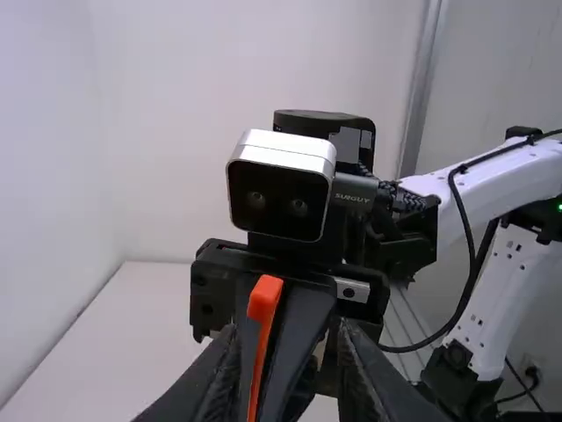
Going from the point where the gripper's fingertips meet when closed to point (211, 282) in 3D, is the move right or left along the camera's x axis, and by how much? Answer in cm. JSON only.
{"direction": "left", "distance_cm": 3.8}

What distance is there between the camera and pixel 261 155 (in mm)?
134

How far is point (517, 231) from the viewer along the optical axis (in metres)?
0.405

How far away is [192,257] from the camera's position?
101.6cm

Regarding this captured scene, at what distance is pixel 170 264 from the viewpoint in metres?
1.022

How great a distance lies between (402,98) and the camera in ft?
2.852

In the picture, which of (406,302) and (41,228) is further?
(406,302)

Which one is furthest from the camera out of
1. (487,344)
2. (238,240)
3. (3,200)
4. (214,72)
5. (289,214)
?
(238,240)

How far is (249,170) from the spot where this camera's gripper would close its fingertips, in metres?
0.067

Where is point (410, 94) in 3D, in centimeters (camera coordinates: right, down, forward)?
(30.5, -30.0, 85.5)

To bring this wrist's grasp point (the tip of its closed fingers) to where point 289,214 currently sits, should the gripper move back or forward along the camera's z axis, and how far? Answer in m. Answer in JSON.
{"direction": "forward", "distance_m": 0.052}

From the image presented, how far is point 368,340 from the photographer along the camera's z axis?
0.080 meters

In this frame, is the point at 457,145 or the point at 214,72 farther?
the point at 457,145

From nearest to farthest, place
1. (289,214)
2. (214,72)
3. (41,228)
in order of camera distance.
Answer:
(289,214) < (41,228) < (214,72)

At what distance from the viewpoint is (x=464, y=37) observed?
2.643 ft

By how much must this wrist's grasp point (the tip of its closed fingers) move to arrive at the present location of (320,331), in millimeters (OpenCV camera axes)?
(13, 15, 49)

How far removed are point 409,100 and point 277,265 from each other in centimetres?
81.7

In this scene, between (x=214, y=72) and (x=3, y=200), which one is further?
(x=214, y=72)

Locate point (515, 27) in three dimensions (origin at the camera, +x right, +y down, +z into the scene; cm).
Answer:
(53.0, -43.7, 79.5)

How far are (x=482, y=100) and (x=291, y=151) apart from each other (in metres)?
0.907

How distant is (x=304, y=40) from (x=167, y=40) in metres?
0.324

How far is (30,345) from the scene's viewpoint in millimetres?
639

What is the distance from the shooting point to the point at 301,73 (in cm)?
83.9

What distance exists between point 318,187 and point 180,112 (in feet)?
2.682

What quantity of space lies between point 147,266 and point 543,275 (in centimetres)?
93.9

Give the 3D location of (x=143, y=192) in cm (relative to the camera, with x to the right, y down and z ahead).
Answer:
(-39.7, -6.1, 93.4)

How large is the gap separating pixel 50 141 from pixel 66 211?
153mm
